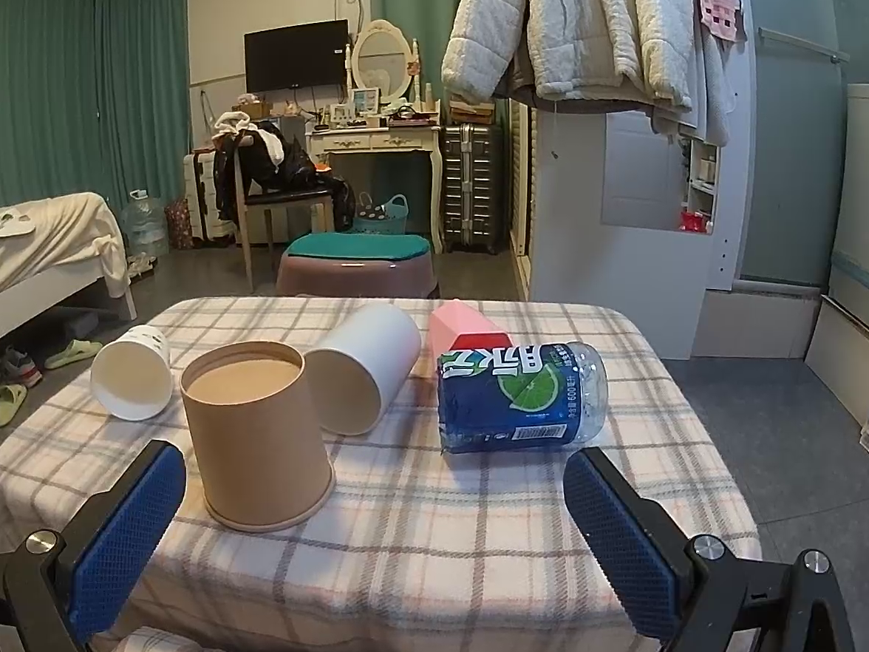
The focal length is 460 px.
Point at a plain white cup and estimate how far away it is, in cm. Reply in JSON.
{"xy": [366, 369], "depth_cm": 29.8}
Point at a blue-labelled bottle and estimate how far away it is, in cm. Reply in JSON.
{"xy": [522, 399], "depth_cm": 26.9}
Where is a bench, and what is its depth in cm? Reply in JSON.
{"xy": [451, 558], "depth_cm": 21.8}
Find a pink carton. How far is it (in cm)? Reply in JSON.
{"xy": [462, 329], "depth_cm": 34.3}
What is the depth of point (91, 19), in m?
2.720
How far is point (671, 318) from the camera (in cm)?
127.3
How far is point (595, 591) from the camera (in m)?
0.183
